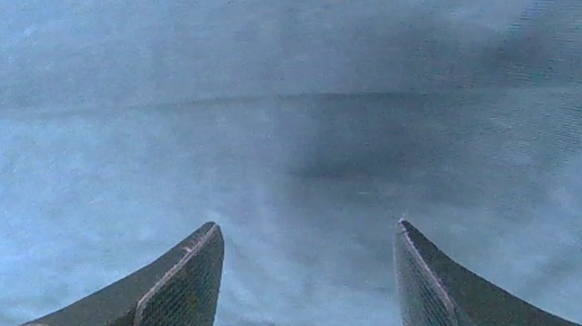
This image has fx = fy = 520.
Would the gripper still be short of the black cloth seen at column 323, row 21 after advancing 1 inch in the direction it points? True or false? True.
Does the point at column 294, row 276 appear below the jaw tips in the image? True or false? True.
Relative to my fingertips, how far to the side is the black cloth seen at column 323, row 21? 0.2 inches right.
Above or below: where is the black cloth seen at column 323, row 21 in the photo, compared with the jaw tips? Above.
